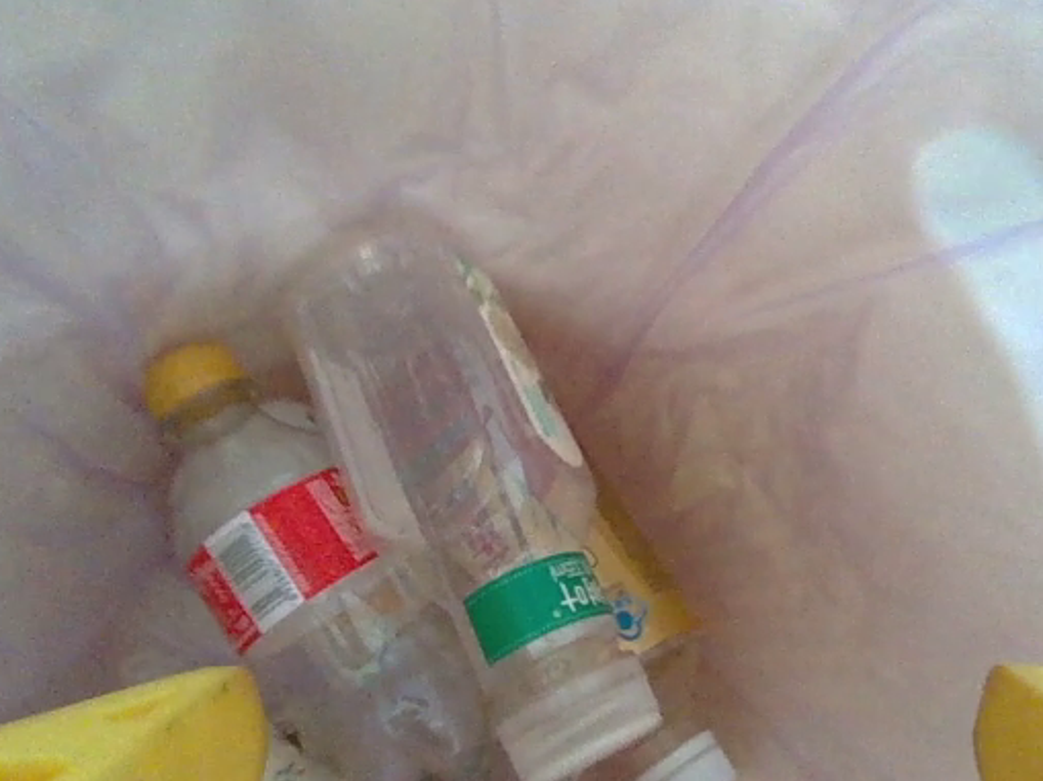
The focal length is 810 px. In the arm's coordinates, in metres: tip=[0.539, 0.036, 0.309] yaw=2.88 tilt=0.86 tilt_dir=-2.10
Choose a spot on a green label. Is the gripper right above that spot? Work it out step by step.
Green label: pixel (535, 607)
Spot straight below the gripper: (459, 715)
Gap right in the picture ~ 0.013 m
Gap up in the picture ~ 0.025 m
Picture right, in the arm's axes = (cos(yaw), sin(yaw)) = (cos(2.88), sin(2.88)) = (-0.966, 0.259)
Picture up, in the arm's axes = (-sin(yaw), cos(yaw)) = (-0.259, -0.966)
Move = gap right * picture right + gap up * picture up = 0.013 * (-0.966, 0.259) + 0.025 * (-0.259, -0.966) = (-0.019, -0.021) m
Target = tip + move = (0.539, 0.036) + (-0.019, -0.021) = (0.520, 0.015) m
Length of the move = sqrt((-0.019)**2 + (-0.021)**2) = 0.028 m
Lined up (within 0.02 m)? 0.028 >= 0.02, so no
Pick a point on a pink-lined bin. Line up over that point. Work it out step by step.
Pink-lined bin: pixel (953, 529)
Spot straight below the gripper: (459, 715)
Gap right in the picture ~ 0.103 m
Gap up in the picture ~ 0.040 m
Picture right, in the arm's axes = (cos(yaw), sin(yaw)) = (cos(2.88), sin(2.88)) = (-0.966, 0.259)
Picture up, in the arm's axes = (-sin(yaw), cos(yaw)) = (-0.259, -0.966)
Move = gap right * picture right + gap up * picture up = 0.103 * (-0.966, 0.259) + 0.040 * (-0.259, -0.966) = (-0.110, -0.012) m
Target = tip + move = (0.539, 0.036) + (-0.110, -0.012) = (0.429, 0.024) m
Length of the move = sqrt((-0.110)**2 + (-0.012)**2) = 0.111 m
Lined up before moving (within 0.02 m)? 0.111 >= 0.02, so no
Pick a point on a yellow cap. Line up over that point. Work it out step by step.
Yellow cap: pixel (193, 378)
Spot straight below the gripper: (459, 715)
Gap right in the picture ~ -0.086 m
Gap up in the picture ~ 0.095 m
Picture right, in the arm's axes = (cos(yaw), sin(yaw)) = (cos(2.88), sin(2.88)) = (-0.966, 0.259)
Picture up, in the arm's axes = (-sin(yaw), cos(yaw)) = (-0.259, -0.966)
Move = gap right * picture right + gap up * picture up = -0.086 * (-0.966, 0.259) + 0.095 * (-0.259, -0.966) = (0.058, -0.114) m
Target = tip + move = (0.539, 0.036) + (0.058, -0.114) = (0.597, -0.078) m
Length of the move = sqrt(0.058**2 + (-0.114)**2) = 0.128 m
Lined up before moving (within 0.02 m)? 0.128 >= 0.02, so no
